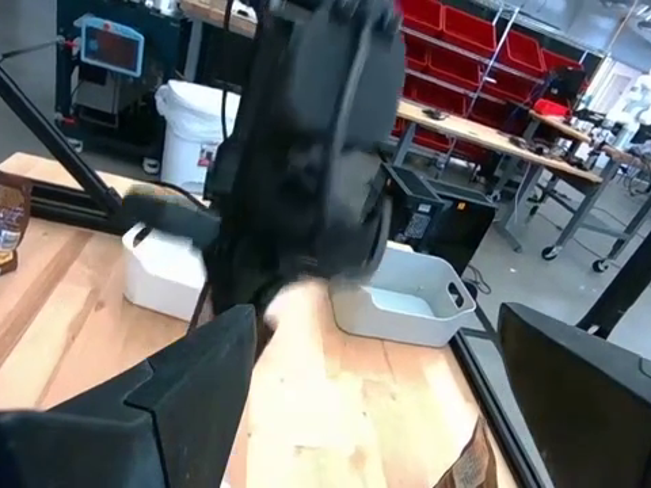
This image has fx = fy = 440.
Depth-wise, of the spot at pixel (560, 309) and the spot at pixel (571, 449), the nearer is the spot at pixel (571, 449).
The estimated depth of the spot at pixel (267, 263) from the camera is 27cm.
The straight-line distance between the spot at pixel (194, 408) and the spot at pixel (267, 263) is 20cm.
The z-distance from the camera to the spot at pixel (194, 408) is 7cm.
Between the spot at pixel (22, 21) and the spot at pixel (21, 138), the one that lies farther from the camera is the spot at pixel (22, 21).
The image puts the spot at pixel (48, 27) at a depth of 378cm.
